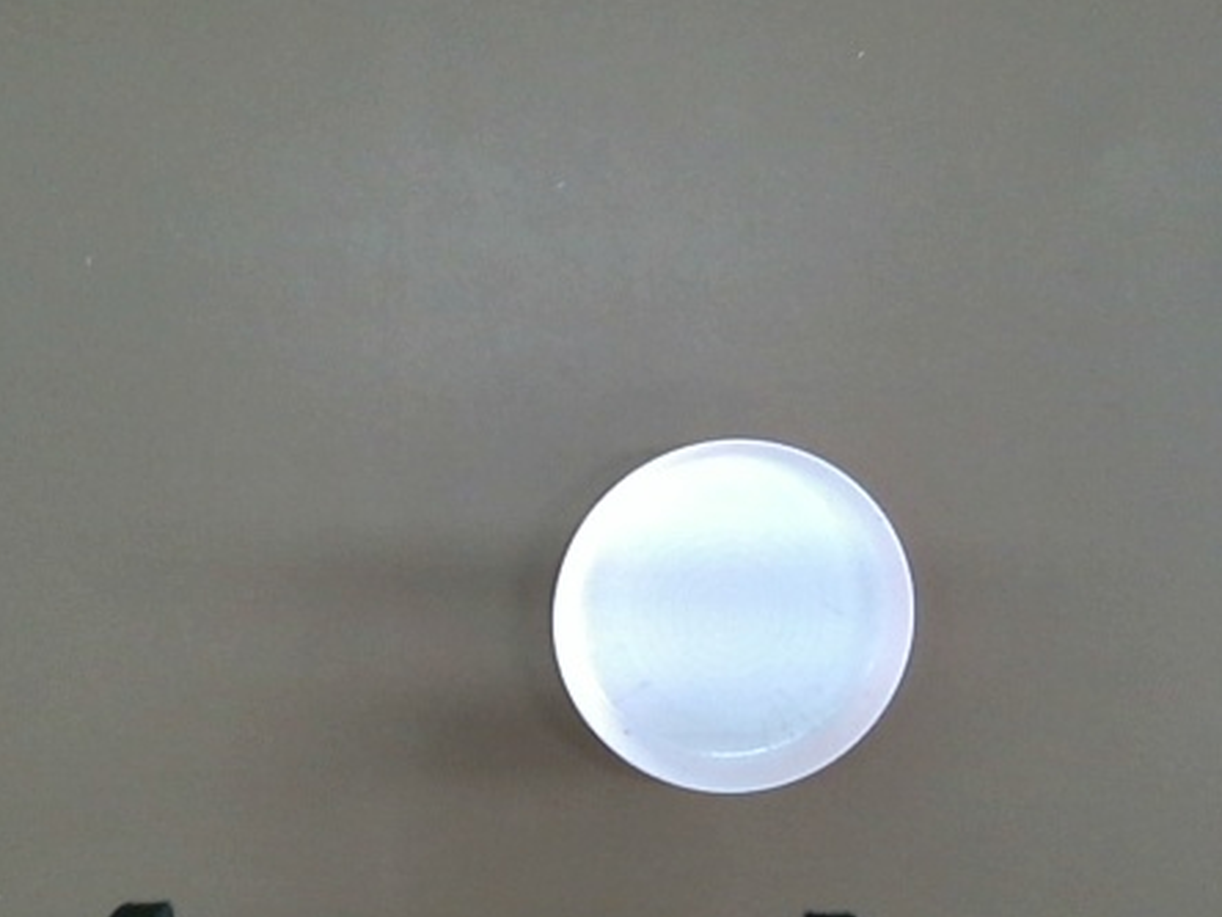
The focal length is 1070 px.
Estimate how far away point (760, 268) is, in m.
0.54
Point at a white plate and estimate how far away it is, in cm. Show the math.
Location: (736, 601)
Edge pixels: (554, 616), (912, 616)
Apparent size = 912 - 554 = 358 px
Physical size ≈ 18.4 cm
Distance from the camera = focal length × physical size / apparent size = 1070 × 18.4 / 358 = 55.0 cm
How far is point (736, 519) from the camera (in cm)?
54.9
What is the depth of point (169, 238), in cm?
53.4
